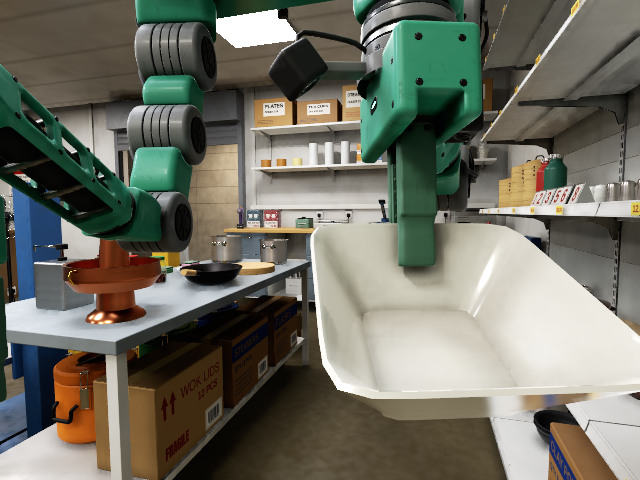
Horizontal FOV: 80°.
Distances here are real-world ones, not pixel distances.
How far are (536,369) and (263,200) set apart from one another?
4463 mm

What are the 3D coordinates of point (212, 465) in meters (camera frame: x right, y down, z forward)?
(-0.436, 0.915, 1.548)

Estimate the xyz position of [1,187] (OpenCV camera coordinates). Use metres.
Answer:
(-4.763, -0.785, 5.707)

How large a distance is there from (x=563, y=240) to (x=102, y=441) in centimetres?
231.6

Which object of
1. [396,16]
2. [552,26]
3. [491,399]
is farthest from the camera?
[552,26]

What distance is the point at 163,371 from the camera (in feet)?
4.256

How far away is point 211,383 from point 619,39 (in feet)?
5.508

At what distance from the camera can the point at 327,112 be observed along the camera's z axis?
3.958 m

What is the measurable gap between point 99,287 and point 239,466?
960mm

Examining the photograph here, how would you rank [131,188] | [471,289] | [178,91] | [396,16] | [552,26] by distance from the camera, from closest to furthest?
[396,16] < [471,289] < [131,188] < [178,91] < [552,26]

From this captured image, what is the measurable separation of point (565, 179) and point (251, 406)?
6.020 ft

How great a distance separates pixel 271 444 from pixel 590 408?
1.302m

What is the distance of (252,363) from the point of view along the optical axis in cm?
181.4

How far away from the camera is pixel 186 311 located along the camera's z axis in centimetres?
125.2

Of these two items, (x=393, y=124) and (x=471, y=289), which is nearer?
(x=393, y=124)

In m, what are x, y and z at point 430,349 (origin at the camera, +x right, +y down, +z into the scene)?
(0.064, 0.063, 0.221)

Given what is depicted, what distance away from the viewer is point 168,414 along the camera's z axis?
1.228m

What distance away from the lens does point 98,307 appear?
1.148 metres

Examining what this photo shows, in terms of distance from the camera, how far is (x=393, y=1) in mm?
233

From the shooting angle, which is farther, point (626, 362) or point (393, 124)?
point (393, 124)

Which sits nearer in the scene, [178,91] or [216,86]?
[178,91]

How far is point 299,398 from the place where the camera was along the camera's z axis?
6.898ft

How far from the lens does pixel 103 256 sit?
3.749 feet
